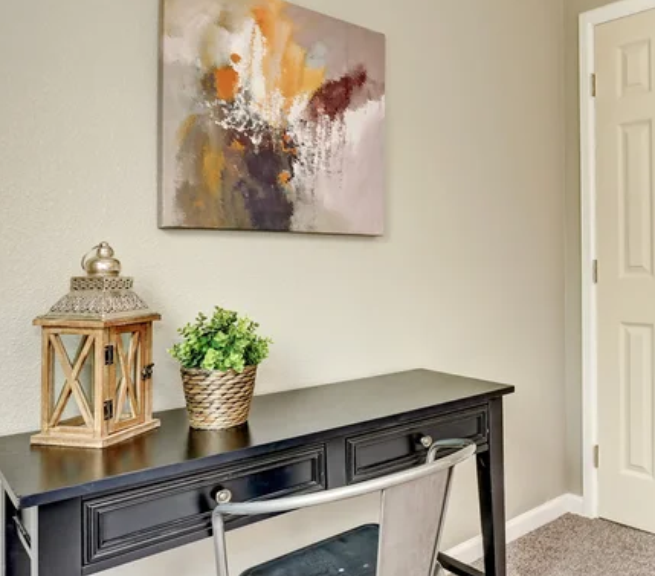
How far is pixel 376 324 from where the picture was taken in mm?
2089

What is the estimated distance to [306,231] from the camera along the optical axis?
1874 mm

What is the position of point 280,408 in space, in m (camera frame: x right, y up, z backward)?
(-0.12, -0.30, -1.63)

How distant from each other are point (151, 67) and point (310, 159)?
1.62ft

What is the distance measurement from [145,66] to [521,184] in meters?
1.59

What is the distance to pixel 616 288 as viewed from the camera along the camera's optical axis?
103 inches

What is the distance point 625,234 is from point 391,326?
3.81 ft

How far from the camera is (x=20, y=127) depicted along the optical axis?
1.43 metres

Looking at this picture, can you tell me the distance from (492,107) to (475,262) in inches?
24.2

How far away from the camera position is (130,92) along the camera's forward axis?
1.58 m

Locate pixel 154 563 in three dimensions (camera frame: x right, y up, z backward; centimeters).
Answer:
(-42, -67, -163)

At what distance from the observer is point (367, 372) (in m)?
2.06

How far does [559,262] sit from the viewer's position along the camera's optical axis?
2.77 metres

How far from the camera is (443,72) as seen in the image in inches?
89.8

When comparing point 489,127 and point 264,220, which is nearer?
point 264,220

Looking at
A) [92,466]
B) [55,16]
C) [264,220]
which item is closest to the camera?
[92,466]

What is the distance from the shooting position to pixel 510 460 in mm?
2551

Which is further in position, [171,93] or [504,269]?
[504,269]

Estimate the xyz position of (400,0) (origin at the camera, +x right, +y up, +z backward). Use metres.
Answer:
(0.25, 0.97, -2.13)

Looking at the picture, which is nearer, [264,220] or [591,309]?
[264,220]

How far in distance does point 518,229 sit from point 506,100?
523mm

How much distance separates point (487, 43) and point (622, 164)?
756 mm

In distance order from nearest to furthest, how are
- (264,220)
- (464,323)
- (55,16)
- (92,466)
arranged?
(92,466) < (55,16) < (264,220) < (464,323)
